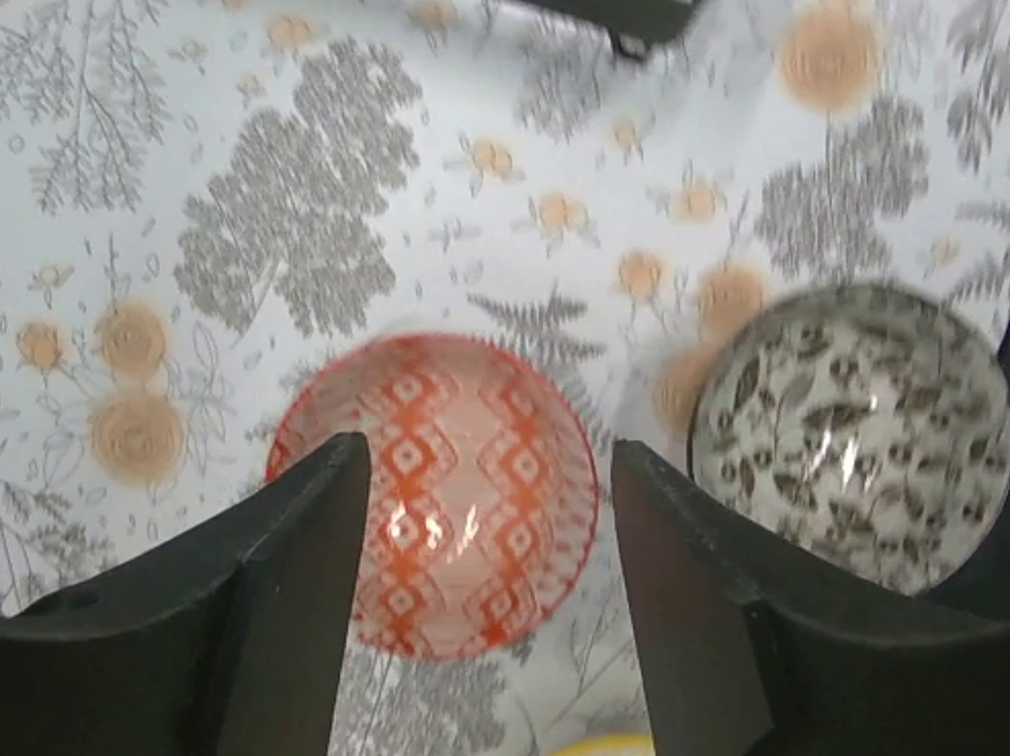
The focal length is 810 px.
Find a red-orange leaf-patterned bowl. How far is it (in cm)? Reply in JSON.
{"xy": [482, 519], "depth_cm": 32.6}
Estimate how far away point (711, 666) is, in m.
0.082
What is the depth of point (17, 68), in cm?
32.3
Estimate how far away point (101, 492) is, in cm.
33.7
